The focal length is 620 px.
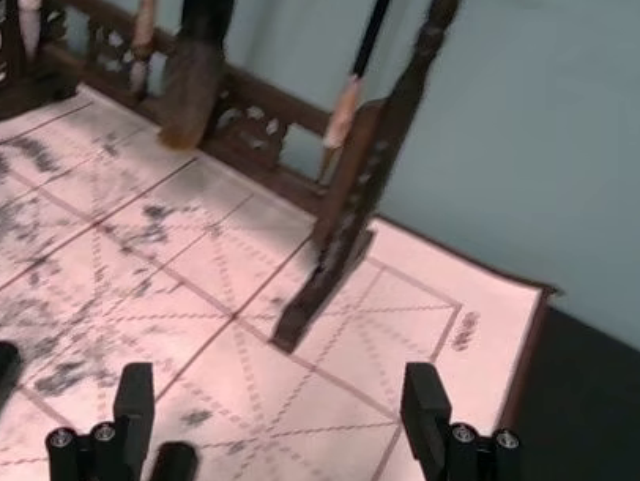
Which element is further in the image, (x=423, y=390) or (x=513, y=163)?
(x=513, y=163)

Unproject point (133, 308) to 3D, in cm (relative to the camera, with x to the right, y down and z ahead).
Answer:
(-9.7, 3.5, 31.9)

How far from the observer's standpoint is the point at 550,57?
36.4cm

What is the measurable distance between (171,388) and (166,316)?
0.04 m

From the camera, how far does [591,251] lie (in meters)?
0.41

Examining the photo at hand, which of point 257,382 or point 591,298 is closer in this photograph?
point 257,382

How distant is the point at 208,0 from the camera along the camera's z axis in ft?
0.92

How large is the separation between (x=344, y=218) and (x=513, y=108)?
14.8 centimetres

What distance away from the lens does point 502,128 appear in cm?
39.5

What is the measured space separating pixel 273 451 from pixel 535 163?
238 millimetres

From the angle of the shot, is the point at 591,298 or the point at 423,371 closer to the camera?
the point at 423,371

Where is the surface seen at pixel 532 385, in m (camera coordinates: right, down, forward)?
(0.113, 0.077, 0.356)

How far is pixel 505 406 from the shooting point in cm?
34.0

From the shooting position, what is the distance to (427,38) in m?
0.27

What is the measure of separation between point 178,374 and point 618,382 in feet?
0.81

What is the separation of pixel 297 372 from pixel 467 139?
0.19m

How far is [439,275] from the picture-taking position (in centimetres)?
40.6

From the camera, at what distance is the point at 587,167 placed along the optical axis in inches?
15.25

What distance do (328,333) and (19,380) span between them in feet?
0.52

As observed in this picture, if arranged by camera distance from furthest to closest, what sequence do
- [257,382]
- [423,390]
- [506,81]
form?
1. [506,81]
2. [257,382]
3. [423,390]

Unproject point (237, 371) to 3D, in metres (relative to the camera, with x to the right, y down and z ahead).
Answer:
(-0.041, 0.064, 0.310)

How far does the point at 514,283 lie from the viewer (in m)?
0.41

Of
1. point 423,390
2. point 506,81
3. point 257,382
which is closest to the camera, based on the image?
point 423,390
